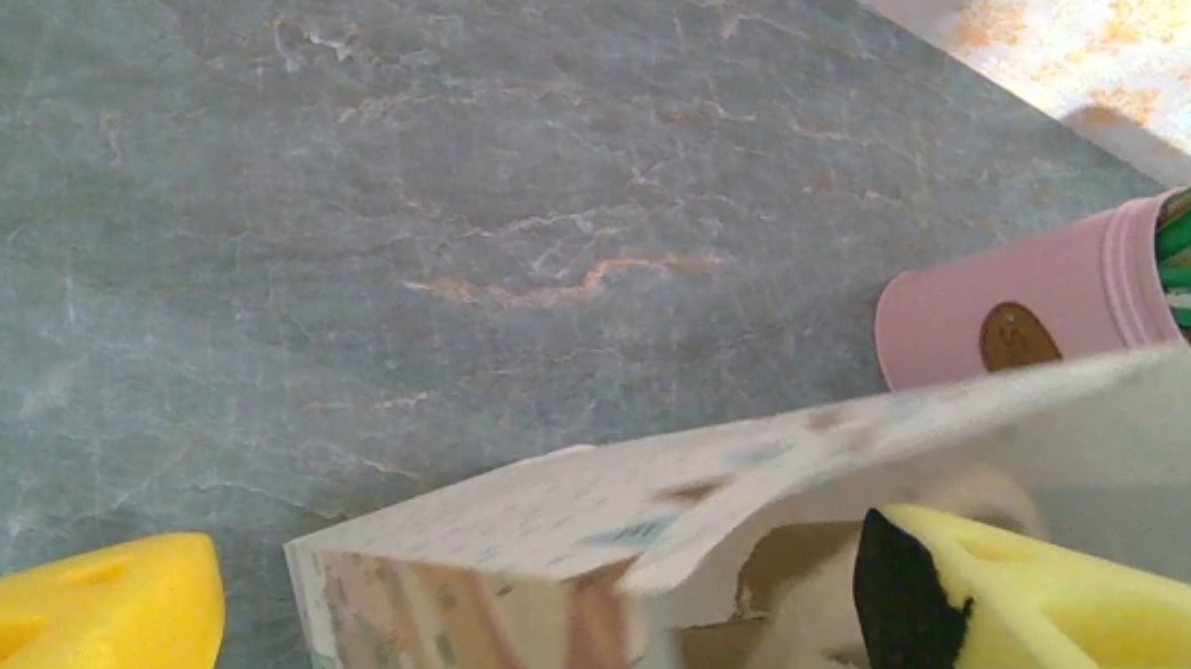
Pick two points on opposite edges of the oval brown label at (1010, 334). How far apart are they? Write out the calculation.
Actual span ≈ 3.1 cm
Opposite edges: (981, 340), (1046, 329)
Apparent span = √((1046 - 981)² + (340 - 329)²) = 66 px
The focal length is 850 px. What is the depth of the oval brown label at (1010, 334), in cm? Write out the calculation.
Distance from the camera = focal length × actual span / apparent span = 850 × 3.1 / 66 = 39.9 cm
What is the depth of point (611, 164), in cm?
44.7
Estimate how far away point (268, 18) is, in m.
0.384
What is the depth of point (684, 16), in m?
0.506
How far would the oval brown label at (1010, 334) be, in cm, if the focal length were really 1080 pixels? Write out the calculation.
Distance from the camera = focal length × actual span / apparent span = 1080 × 3.1 / 66 = 50.7 cm
